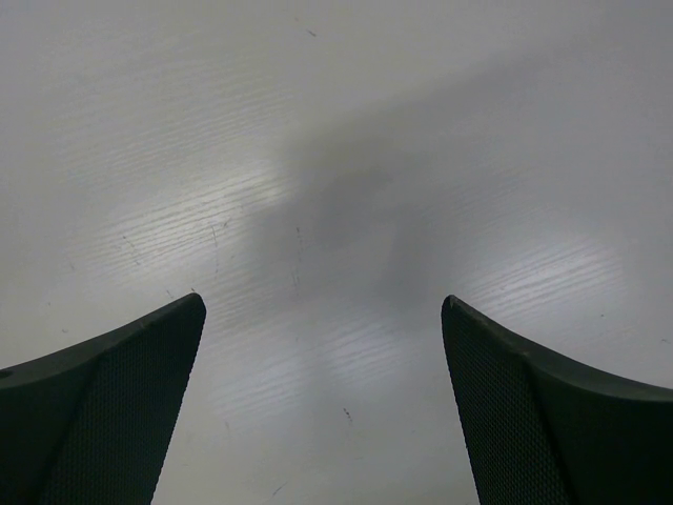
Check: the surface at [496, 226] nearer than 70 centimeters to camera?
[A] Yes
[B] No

A

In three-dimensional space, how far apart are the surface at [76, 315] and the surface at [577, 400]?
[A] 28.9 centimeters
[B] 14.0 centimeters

A

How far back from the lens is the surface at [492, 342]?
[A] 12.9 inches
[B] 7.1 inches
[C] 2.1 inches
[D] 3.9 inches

D

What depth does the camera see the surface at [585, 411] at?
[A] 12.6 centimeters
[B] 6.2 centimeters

B

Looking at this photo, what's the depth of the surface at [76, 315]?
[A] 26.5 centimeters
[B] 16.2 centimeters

A

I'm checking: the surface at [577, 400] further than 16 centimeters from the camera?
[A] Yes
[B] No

B

